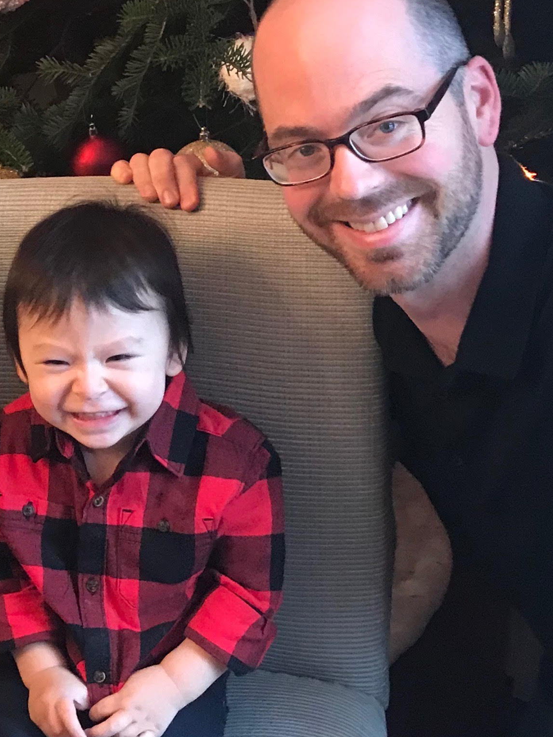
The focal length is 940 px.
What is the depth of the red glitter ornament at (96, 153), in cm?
134.0
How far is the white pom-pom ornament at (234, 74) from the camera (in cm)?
123.1
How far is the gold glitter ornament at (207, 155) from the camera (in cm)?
122.9
